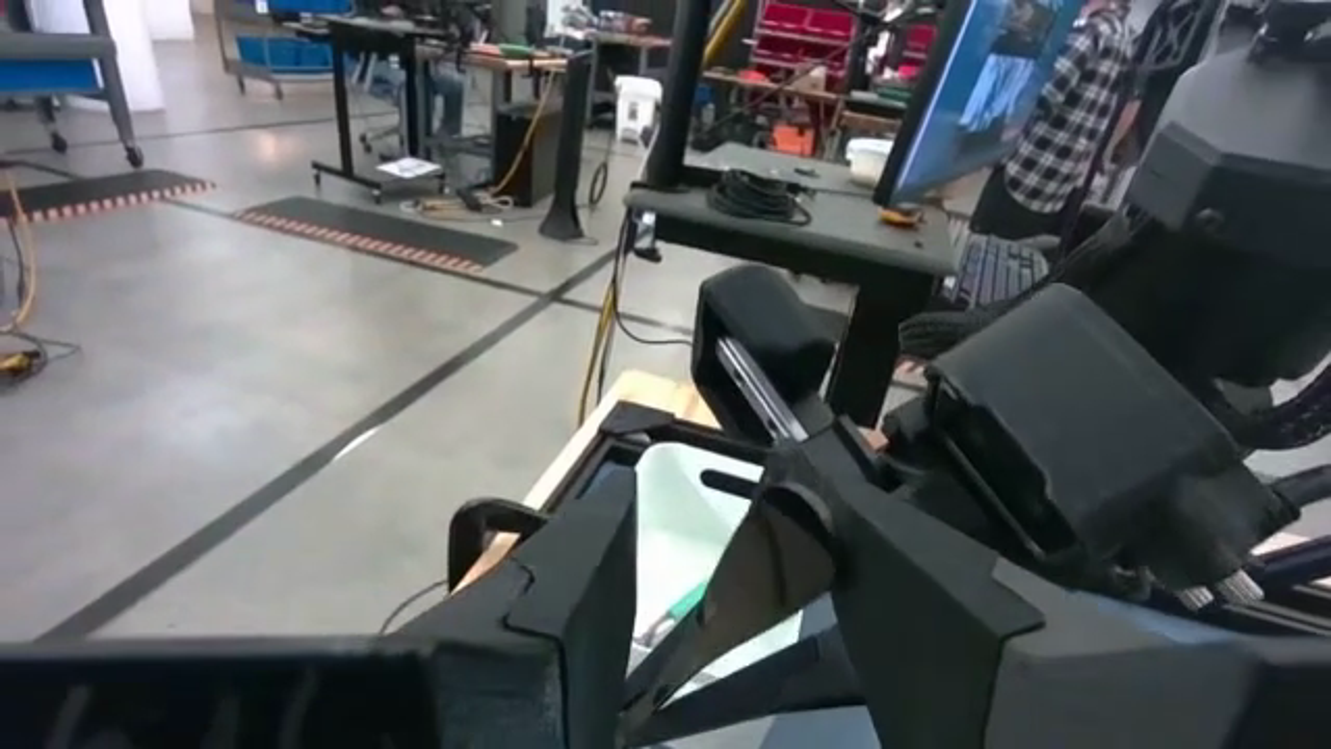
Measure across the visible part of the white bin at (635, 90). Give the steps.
Actual size ≈ 43.2 cm
Edges: (639, 78), (639, 140)
Size in the image = 140 - 78 = 62 px
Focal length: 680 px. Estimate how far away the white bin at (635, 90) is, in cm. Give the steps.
Depth = focal length * actual size / size in the image = 680 * 43.2 / 62 = 473.8 cm
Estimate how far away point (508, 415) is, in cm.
212.5
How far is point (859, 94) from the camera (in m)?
3.443
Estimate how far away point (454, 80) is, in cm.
401.5
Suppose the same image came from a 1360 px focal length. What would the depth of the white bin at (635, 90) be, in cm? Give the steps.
Depth = focal length * actual size / size in the image = 1360 * 43.2 / 62 = 947.6 cm
